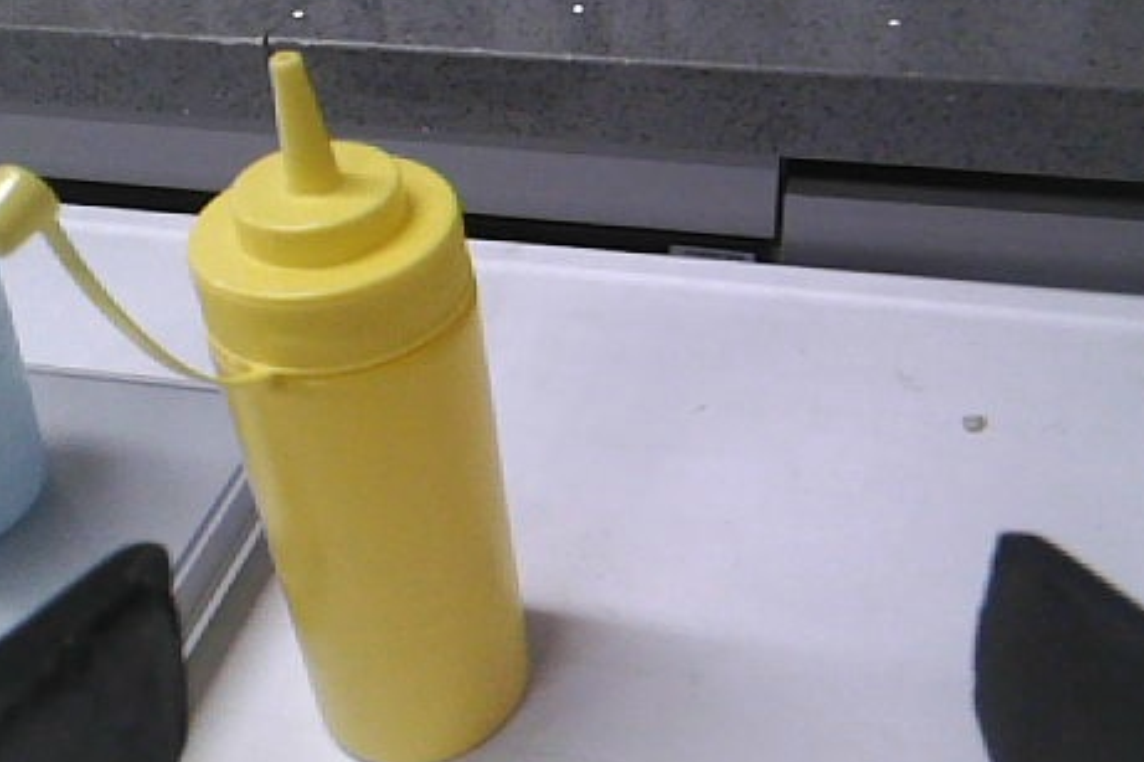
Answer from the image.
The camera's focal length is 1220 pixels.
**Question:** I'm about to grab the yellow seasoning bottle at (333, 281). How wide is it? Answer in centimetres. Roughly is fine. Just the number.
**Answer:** 6

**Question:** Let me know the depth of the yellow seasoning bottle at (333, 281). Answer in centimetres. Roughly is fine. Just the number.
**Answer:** 25

